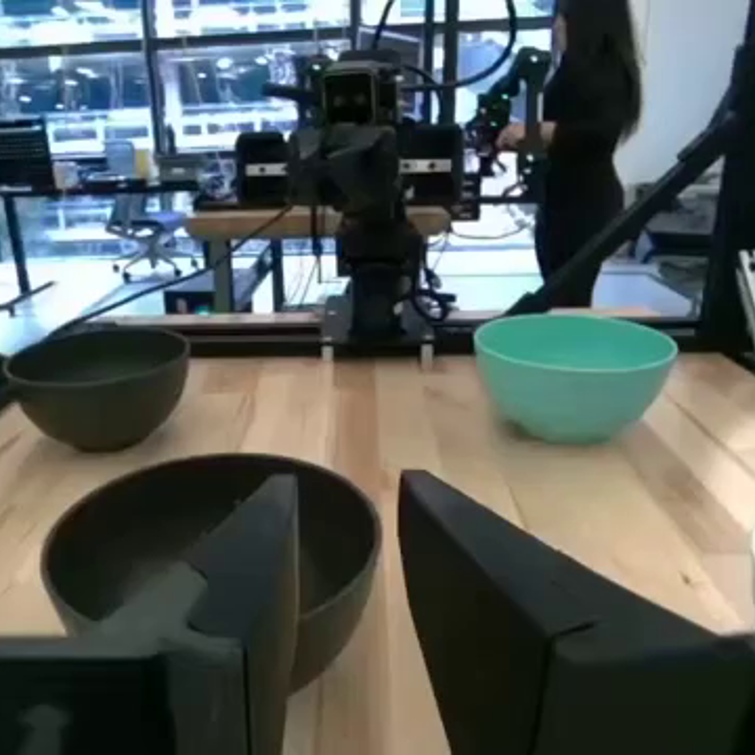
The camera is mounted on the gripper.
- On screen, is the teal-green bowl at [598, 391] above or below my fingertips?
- Above.
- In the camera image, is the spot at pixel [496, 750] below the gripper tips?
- Yes.
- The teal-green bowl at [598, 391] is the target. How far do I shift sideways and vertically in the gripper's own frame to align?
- 8.5 inches to the right and 4.5 inches down.
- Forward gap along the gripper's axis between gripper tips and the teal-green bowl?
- 14.1 inches.
